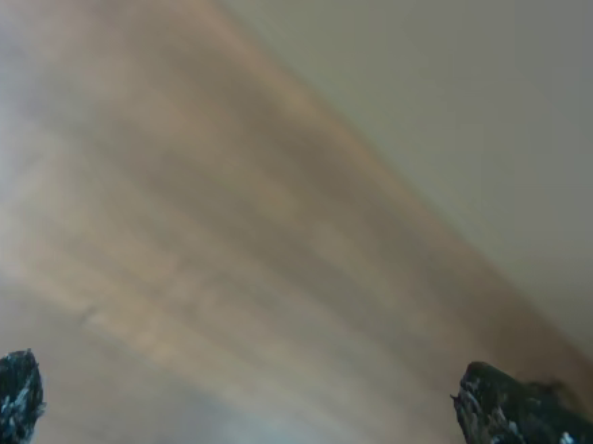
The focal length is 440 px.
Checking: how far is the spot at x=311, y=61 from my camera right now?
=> 22 inches.
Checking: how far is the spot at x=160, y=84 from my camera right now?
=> 18 inches.
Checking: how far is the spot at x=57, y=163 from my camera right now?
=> 15 inches.
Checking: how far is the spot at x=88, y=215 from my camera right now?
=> 15 inches.
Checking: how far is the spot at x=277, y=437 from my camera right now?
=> 18 inches.
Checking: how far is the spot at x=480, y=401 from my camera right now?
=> 4 inches.
